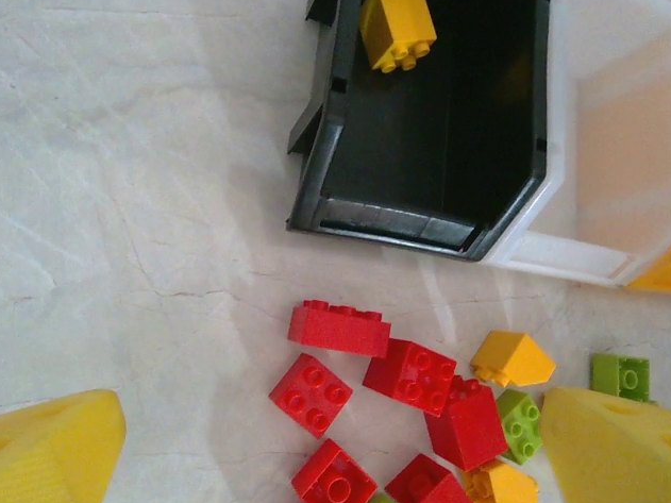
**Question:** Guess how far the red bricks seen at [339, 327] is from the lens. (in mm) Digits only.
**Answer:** 217

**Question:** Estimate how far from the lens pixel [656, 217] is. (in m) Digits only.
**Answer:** 0.270

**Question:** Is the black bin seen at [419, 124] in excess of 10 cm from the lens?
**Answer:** Yes

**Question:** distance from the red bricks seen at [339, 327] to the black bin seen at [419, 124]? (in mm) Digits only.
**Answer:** 152

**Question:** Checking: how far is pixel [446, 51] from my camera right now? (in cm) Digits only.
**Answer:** 29.9

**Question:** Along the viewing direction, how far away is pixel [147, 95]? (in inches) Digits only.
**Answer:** 8.9

